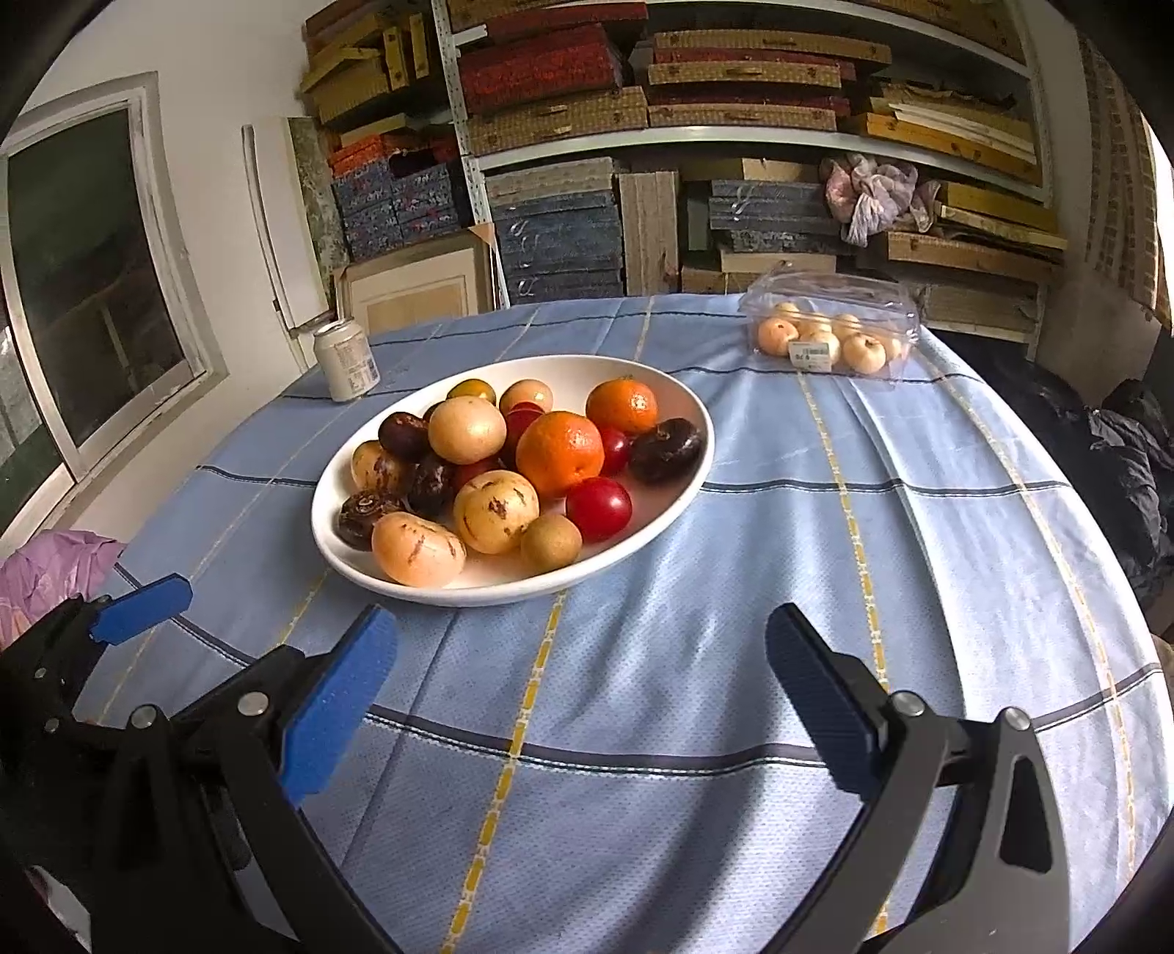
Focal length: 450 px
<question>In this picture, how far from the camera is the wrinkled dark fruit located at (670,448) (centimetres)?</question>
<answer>~23.6 cm</answer>
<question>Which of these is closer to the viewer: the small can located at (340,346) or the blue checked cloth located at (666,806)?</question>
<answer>the blue checked cloth</answer>
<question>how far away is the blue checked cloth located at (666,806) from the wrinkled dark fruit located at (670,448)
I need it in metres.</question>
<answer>~0.173 m</answer>
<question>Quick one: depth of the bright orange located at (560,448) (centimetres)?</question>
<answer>~22.8 cm</answer>
